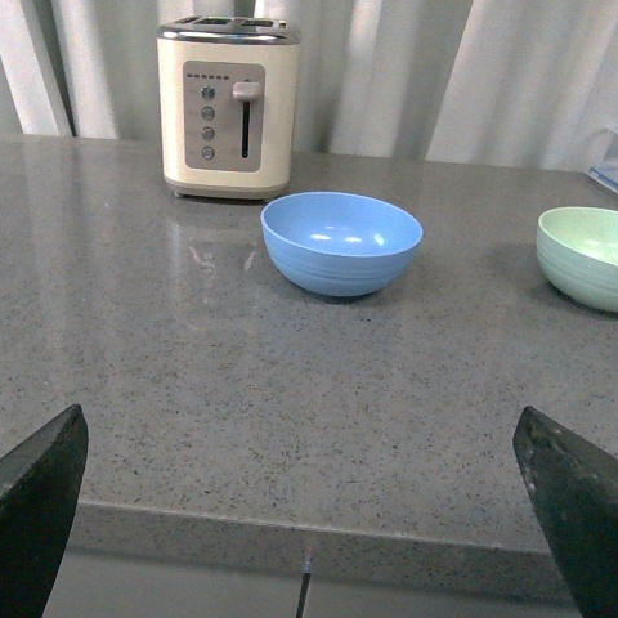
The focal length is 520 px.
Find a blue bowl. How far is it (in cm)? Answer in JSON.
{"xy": [335, 256], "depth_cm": 37.5}
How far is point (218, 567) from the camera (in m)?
0.264
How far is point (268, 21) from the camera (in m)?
0.652
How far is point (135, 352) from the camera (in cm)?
36.1
